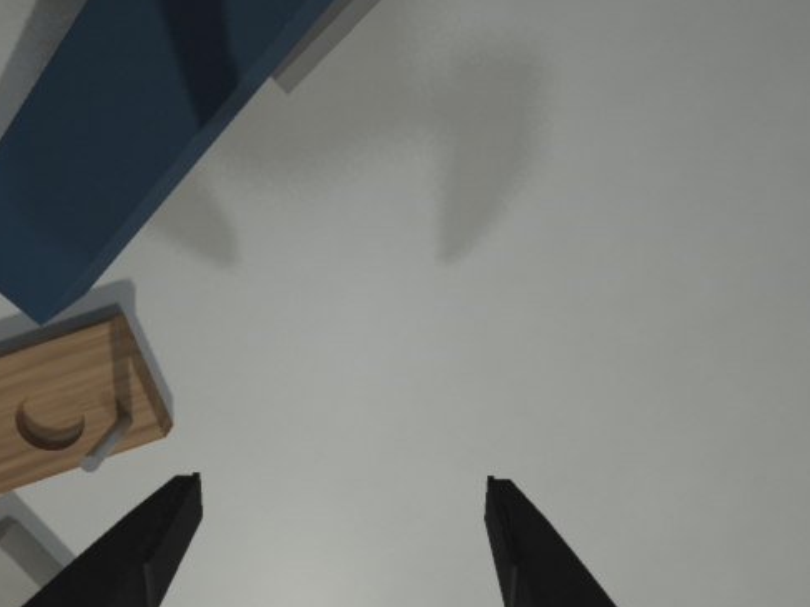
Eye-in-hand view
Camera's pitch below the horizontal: 75 degrees
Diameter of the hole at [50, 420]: 0.027 m
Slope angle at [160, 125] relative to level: 21 degrees
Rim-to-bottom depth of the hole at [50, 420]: 0.007 m
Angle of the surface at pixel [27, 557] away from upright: 1 degree
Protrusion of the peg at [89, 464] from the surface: 0.036 m
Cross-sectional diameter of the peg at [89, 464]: 0.006 m
